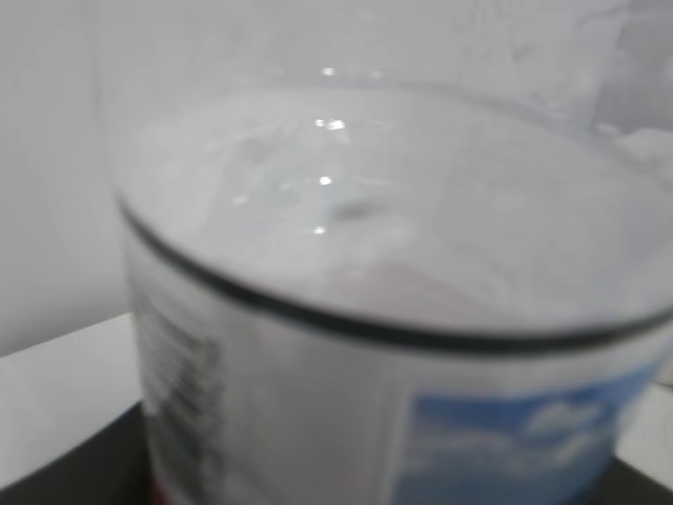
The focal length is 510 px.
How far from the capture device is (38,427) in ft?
0.718

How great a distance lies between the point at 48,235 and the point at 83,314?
52 mm

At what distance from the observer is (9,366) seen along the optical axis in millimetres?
243

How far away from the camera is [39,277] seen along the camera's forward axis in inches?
10.82

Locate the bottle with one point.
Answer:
(368, 264)

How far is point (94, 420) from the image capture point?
0.226 metres

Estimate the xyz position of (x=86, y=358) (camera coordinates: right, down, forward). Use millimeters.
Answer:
(-124, 58, 255)

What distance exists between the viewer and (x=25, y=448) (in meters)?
0.210

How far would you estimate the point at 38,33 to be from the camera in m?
0.239

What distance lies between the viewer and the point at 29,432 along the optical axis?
0.216m

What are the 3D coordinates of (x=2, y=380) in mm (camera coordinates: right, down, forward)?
(-152, 64, 235)

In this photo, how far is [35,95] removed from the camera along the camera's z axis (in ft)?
0.807
